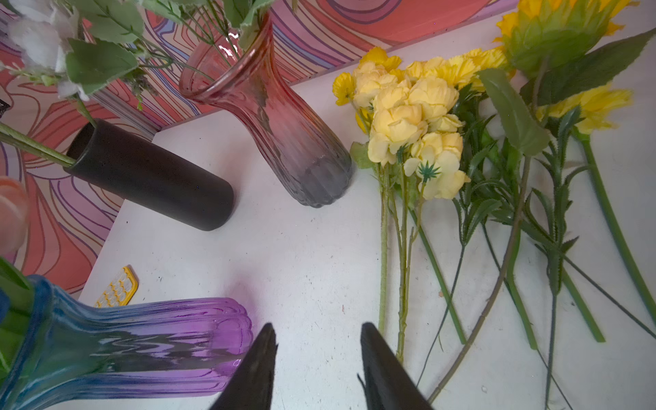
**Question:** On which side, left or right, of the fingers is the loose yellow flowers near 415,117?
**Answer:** right

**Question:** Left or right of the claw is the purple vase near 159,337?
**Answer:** left

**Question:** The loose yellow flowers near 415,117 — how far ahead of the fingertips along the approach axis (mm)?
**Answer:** 187 mm

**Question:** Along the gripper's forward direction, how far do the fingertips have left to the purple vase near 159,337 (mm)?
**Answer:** 86 mm

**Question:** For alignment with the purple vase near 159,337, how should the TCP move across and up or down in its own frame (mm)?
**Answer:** left by 158 mm; down by 125 mm

